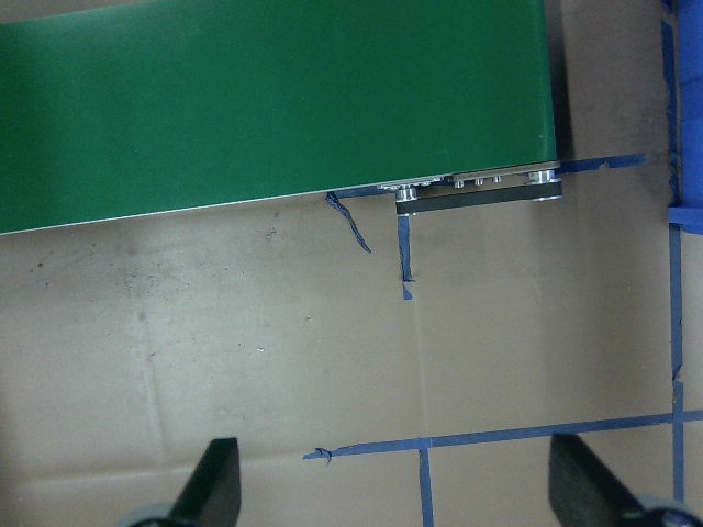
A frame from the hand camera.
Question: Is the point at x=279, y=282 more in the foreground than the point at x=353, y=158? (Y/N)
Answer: N

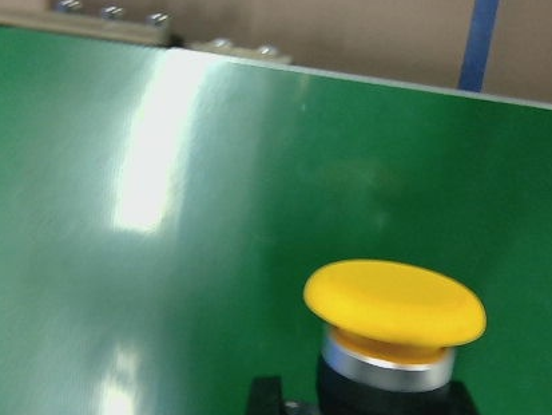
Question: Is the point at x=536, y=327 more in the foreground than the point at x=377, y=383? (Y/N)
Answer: N

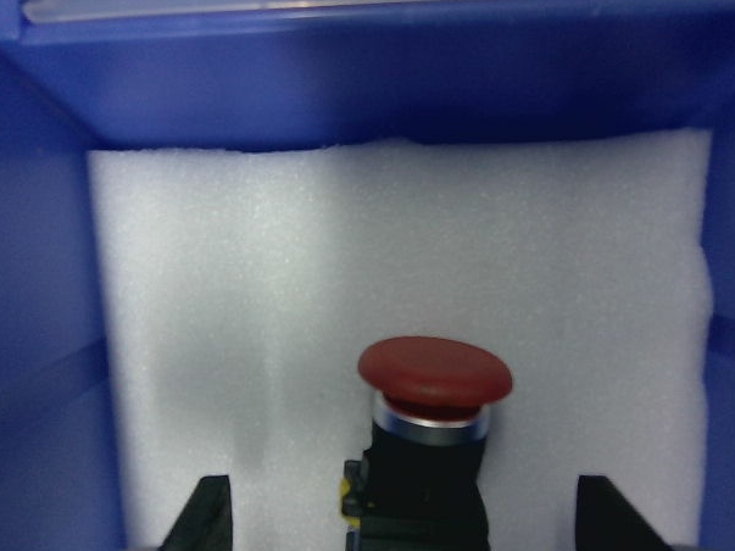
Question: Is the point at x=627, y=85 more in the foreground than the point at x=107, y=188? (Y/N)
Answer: Y

